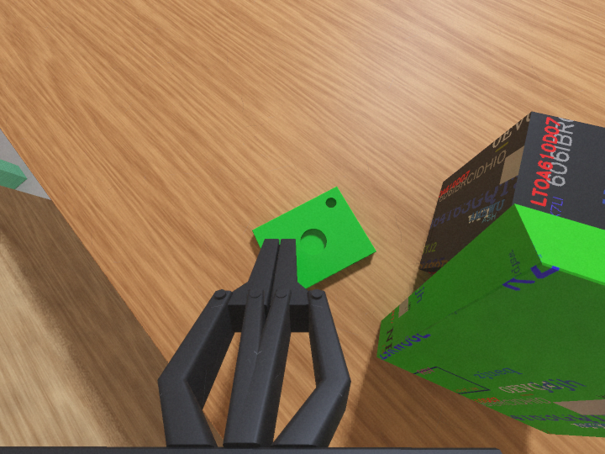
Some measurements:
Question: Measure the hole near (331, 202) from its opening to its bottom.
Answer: 6 millimetres

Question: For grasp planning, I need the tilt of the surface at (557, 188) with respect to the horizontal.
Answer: 0°

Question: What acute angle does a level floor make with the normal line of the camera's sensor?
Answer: 76°

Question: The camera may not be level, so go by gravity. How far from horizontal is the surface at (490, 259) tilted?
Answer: 90°

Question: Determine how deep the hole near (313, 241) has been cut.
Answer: 4 millimetres

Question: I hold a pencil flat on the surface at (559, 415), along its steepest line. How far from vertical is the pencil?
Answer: 30°

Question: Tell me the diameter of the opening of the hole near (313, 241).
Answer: 22 millimetres

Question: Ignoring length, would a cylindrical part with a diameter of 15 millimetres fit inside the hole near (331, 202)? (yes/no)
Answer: no

